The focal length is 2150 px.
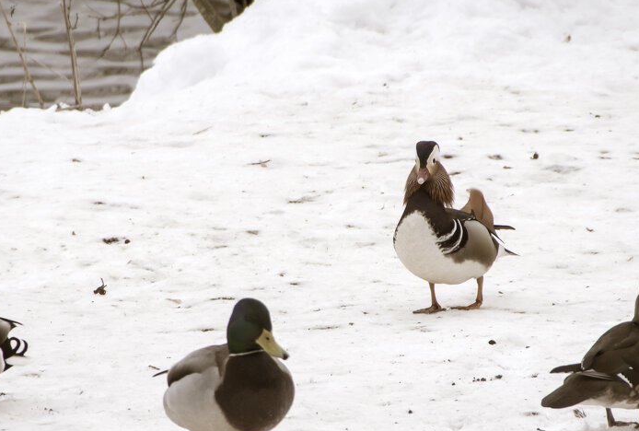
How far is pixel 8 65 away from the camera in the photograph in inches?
1092

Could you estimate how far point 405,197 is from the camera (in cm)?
1176

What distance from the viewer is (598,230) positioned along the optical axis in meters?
13.5

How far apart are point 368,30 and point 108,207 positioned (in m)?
6.58

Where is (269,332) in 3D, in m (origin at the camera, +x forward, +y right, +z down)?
(7.73, -0.18, 0.42)

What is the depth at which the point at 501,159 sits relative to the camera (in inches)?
624

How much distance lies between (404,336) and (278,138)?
6367 millimetres

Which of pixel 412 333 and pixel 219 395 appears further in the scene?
pixel 412 333

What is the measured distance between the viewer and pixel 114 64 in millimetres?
28556

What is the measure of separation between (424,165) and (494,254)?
64 centimetres

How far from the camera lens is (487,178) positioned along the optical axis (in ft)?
50.2

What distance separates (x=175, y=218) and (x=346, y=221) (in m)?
1.13

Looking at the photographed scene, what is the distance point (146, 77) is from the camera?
20.1 metres

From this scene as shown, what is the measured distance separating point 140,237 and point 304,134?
12.1 feet

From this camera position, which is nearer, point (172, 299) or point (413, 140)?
point (172, 299)

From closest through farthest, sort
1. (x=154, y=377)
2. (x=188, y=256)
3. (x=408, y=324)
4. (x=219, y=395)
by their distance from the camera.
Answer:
(x=219, y=395)
(x=154, y=377)
(x=408, y=324)
(x=188, y=256)

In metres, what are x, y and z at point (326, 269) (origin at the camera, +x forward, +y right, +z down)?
(12.98, 0.04, 0.32)

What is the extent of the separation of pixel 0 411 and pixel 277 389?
1952 mm

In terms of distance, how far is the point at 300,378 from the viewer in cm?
970

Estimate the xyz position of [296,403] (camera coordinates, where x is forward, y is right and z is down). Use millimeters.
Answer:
(9167, -96, 802)

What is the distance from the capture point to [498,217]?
1426 cm

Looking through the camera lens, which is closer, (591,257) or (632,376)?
(632,376)

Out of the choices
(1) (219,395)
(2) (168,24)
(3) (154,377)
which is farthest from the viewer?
(2) (168,24)
